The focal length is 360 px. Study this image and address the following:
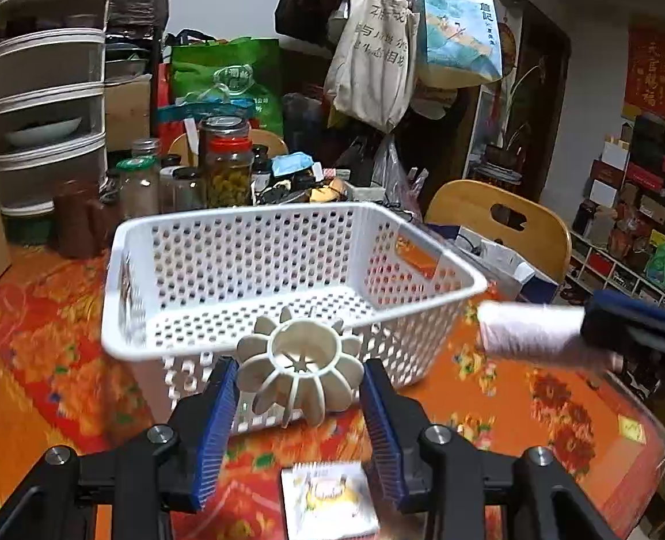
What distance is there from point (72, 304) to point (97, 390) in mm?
162

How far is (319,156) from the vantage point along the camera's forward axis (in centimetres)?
126.6

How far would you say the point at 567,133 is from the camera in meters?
2.516

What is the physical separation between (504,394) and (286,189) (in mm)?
540

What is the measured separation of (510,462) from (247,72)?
1.196 m

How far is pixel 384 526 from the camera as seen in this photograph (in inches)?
8.43

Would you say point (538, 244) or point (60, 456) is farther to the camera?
point (538, 244)

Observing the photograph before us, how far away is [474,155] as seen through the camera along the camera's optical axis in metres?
2.205

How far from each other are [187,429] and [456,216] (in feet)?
2.923

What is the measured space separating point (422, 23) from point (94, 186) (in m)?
0.855

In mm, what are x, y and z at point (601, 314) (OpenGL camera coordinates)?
(115, -18, -117)

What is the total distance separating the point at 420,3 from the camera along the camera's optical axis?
0.731 meters

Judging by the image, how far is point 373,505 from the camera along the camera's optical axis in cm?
22.9

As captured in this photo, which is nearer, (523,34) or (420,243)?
(420,243)

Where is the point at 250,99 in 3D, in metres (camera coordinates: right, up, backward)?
(-0.257, 0.560, -1.043)

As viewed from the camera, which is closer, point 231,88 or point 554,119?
point 231,88

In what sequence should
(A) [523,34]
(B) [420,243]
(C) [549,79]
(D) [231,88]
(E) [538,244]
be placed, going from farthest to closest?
1. (C) [549,79]
2. (A) [523,34]
3. (D) [231,88]
4. (E) [538,244]
5. (B) [420,243]

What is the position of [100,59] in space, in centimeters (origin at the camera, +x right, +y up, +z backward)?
(-41.3, 39.2, -45.8)

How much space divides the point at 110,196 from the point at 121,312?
36.8cm

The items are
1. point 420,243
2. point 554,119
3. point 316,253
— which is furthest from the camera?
point 554,119

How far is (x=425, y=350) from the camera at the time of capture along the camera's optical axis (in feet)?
0.993

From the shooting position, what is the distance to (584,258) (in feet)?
7.842

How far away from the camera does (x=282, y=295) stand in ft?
1.441
